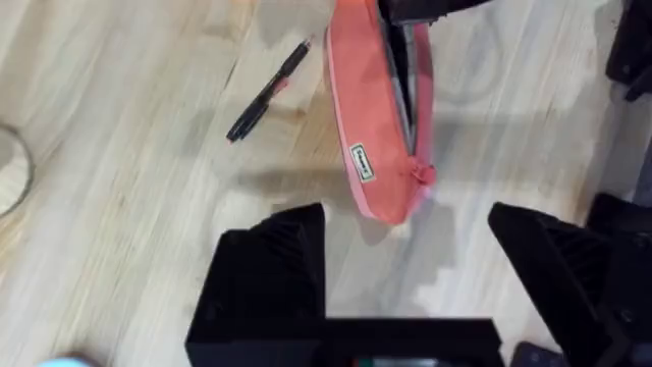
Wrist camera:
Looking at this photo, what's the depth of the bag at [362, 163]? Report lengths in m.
The bag at [362, 163] sits about 0.338 m away.

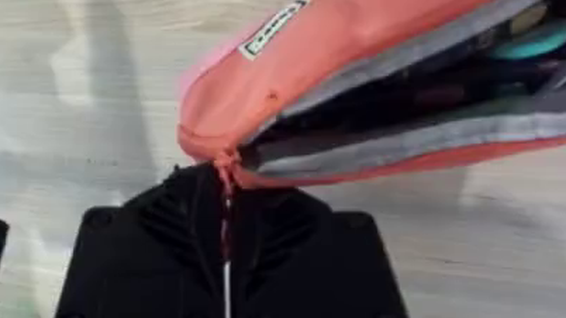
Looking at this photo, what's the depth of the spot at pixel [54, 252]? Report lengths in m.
The spot at pixel [54, 252] sits about 0.384 m away.

